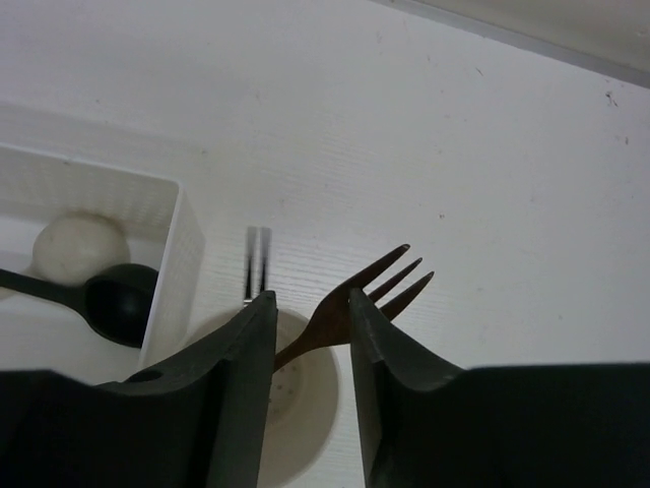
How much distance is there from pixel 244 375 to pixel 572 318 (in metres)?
0.297

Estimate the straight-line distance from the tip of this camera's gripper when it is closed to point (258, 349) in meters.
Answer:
0.045

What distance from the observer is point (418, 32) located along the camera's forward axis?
328mm

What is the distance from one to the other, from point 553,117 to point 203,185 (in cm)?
29.3

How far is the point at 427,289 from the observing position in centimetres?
28.3

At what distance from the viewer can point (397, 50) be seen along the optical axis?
0.320 meters

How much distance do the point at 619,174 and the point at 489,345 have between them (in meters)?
0.199

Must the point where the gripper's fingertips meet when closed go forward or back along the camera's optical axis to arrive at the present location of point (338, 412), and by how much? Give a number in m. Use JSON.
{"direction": "forward", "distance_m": 0.022}

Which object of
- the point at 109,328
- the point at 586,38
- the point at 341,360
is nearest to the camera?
the point at 109,328

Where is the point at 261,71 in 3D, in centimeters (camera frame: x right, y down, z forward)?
(-4.8, -12.8, 29.1)

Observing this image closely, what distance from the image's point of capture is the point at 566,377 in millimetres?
33

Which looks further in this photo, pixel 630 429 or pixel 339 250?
pixel 339 250

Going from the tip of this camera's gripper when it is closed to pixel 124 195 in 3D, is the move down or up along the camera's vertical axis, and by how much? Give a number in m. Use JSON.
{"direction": "up", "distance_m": 0.044}

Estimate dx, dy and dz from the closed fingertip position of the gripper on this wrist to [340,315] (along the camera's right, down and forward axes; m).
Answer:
(0.011, 0.010, 0.020)

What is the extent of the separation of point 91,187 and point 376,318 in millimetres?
150

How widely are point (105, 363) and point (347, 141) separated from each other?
21.3cm

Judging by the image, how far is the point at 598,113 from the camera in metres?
0.352

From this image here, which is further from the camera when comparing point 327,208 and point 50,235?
point 327,208

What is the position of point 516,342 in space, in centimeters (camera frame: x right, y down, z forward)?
(13.7, 6.9, 28.9)

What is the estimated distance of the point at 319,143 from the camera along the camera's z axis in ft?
0.947

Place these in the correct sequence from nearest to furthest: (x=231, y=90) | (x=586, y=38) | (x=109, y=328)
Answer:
(x=109, y=328) < (x=231, y=90) < (x=586, y=38)

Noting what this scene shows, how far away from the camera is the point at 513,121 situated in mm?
330

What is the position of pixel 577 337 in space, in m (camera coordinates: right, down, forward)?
(0.189, 0.068, 0.300)

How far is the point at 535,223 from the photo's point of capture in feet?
1.030

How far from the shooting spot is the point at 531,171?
32.3 centimetres

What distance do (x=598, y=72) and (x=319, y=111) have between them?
0.924ft
